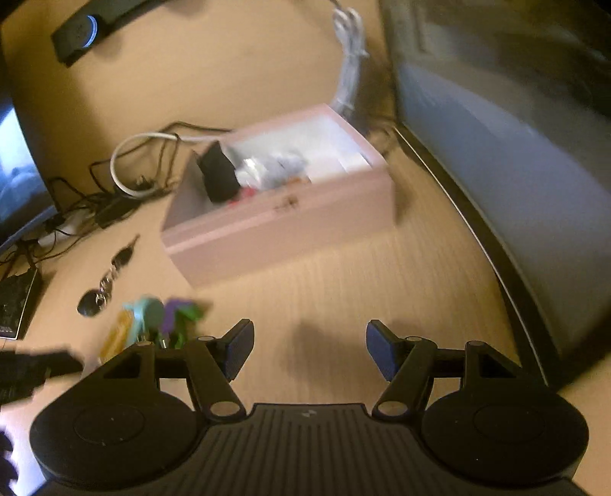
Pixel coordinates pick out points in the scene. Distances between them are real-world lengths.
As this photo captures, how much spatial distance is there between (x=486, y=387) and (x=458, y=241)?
190 millimetres

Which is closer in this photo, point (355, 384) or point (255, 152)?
point (355, 384)

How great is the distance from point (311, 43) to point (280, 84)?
79 millimetres

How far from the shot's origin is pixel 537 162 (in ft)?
0.355

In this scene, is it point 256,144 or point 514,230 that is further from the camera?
point 256,144

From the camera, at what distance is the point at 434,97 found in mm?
215

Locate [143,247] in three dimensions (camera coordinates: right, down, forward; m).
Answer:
(-0.218, -0.018, 0.328)

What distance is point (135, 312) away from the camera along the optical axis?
0.211 metres

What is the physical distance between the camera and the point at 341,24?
0.865 ft

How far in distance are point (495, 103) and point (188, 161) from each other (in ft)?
1.054

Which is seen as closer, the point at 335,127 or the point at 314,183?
the point at 314,183

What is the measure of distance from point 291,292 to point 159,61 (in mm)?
401

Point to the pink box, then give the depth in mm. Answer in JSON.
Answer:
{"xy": [282, 225], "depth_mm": 226}

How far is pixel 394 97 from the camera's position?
31.4 cm

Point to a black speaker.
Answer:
(80, 34)

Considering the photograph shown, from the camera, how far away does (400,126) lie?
0.328 metres

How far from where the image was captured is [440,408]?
5.4 centimetres

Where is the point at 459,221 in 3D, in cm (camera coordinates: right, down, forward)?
(13.9, -3.8, 23.8)

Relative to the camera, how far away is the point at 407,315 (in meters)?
0.188
